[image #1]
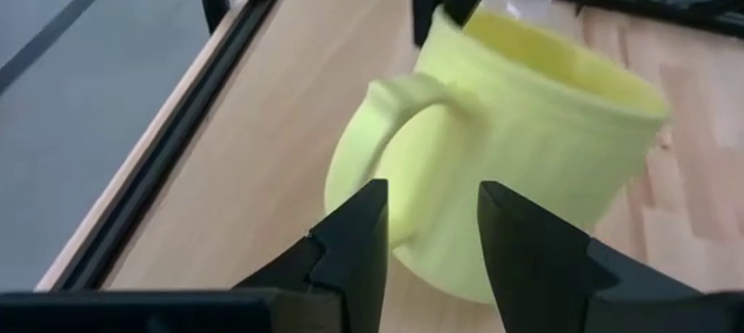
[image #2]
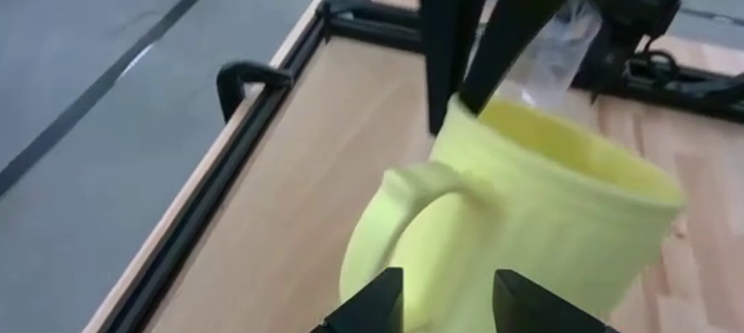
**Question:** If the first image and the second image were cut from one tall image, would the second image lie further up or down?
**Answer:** up

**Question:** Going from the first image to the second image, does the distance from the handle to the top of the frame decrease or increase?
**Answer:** increase

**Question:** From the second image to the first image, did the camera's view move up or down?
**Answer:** down

